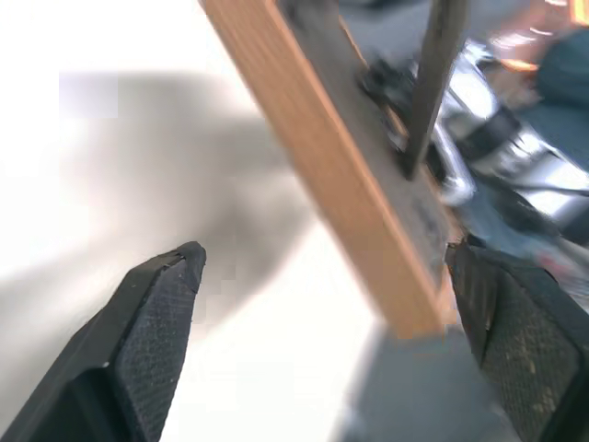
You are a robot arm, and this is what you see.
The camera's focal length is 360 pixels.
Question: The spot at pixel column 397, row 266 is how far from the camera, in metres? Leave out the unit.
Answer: 0.124

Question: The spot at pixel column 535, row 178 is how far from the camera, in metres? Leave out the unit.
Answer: 0.304

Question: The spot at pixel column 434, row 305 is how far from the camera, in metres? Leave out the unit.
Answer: 0.123

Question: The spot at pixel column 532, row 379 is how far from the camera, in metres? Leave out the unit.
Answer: 0.066

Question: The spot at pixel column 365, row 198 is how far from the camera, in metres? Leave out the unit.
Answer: 0.121

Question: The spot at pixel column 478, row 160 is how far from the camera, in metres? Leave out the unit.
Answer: 0.317

